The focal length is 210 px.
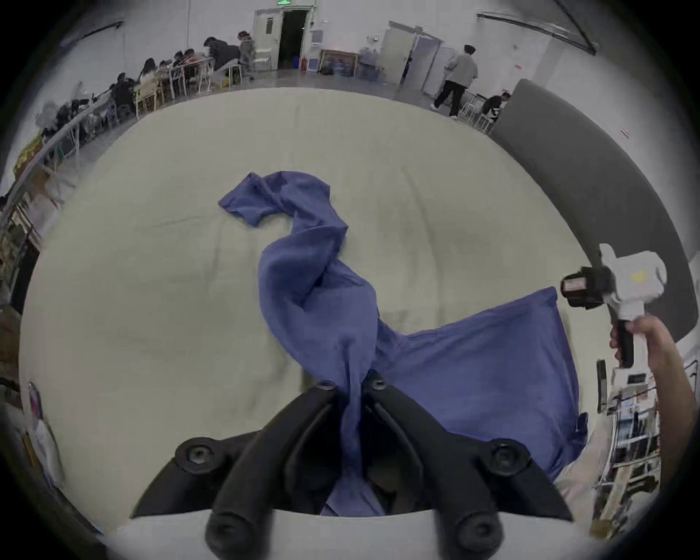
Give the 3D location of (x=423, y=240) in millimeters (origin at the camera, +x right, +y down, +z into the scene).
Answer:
(109, -60, 295)

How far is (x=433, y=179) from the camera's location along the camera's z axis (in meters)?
0.397

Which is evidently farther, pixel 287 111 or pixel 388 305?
pixel 287 111

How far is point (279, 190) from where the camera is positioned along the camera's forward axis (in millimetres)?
280

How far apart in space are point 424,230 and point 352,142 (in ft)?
0.939

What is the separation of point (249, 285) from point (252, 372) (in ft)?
0.308

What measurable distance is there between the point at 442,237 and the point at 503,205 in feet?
1.066

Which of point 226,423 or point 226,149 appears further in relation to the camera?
point 226,149

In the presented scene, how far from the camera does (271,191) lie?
10.89 inches

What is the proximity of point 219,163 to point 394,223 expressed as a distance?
348mm

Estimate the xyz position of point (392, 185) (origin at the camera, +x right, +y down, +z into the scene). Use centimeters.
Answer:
(7.7, -17.4, 34.9)

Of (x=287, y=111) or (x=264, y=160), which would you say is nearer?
(x=264, y=160)

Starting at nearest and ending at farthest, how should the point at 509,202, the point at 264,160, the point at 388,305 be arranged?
the point at 388,305
the point at 264,160
the point at 509,202

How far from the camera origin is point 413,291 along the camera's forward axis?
0.250 m

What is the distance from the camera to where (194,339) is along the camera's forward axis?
0.563 feet

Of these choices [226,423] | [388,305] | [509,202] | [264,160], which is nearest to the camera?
[226,423]

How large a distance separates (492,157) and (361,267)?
901 mm

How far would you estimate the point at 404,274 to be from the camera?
26.0 cm

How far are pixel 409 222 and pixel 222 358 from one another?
0.308m

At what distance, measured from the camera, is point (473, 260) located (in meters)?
0.301

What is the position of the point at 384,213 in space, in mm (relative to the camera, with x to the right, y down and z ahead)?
(53, -104, 306)

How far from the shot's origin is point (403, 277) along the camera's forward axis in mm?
256

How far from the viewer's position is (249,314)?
0.198 metres
